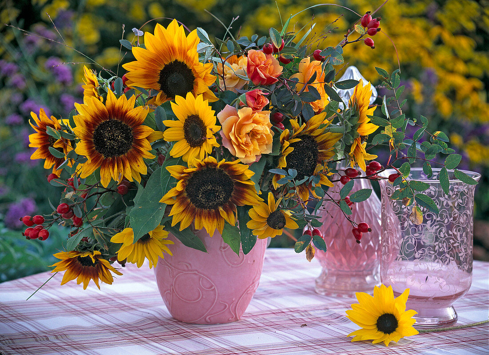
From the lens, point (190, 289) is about 967mm away.
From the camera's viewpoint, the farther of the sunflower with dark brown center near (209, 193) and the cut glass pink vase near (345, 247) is the cut glass pink vase.
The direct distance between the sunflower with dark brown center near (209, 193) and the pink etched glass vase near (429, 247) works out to 301mm.
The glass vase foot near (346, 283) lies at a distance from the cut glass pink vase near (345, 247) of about 54mm.
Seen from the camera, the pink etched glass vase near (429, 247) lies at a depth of 953mm.
